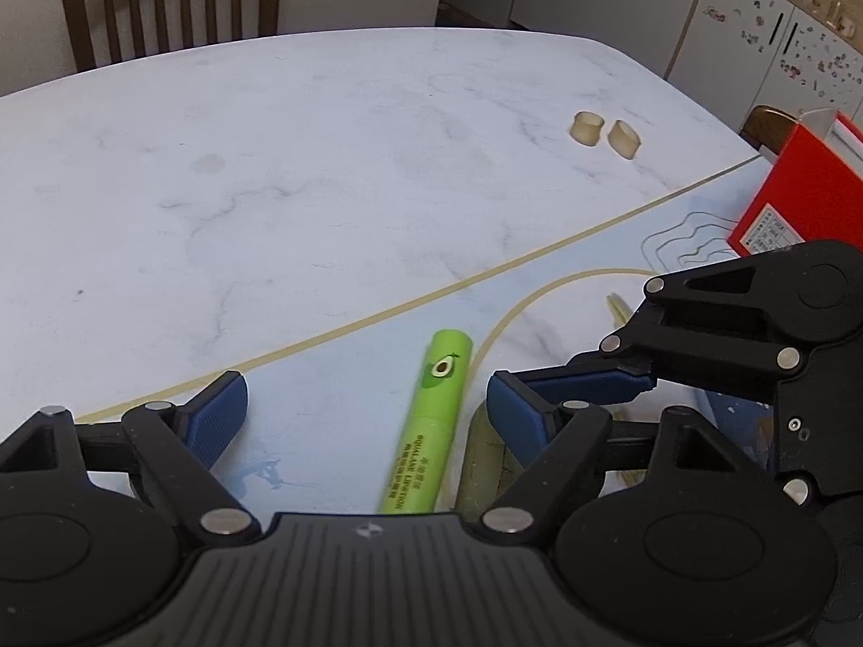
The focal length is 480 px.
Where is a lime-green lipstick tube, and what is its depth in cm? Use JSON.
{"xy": [428, 435], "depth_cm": 15.4}
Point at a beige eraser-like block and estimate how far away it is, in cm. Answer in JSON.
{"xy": [585, 130], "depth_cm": 33.1}
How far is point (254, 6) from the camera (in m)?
0.908
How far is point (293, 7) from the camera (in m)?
1.030
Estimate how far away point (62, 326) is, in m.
0.178
